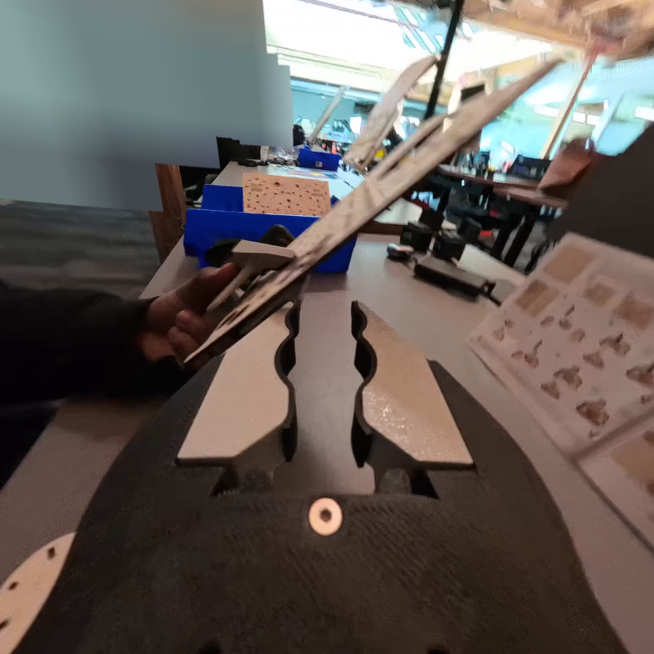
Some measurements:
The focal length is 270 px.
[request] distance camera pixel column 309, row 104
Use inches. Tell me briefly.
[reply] The estimated depth of pixel column 309, row 104 from the camera is 193.2 inches.
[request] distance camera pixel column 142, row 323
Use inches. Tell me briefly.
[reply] The estimated depth of pixel column 142, row 323 from the camera is 10.0 inches.
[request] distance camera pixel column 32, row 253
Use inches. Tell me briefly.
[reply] The estimated depth of pixel column 32, row 253 from the camera is 75.4 inches.
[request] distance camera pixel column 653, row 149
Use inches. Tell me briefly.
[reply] The estimated depth of pixel column 653, row 149 from the camera is 11.2 inches.
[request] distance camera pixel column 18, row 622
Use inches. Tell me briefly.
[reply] The estimated depth of pixel column 18, row 622 from the camera is 5.3 inches.
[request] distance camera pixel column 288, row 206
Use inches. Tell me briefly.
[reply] The estimated depth of pixel column 288, row 206 from the camera is 23.0 inches.
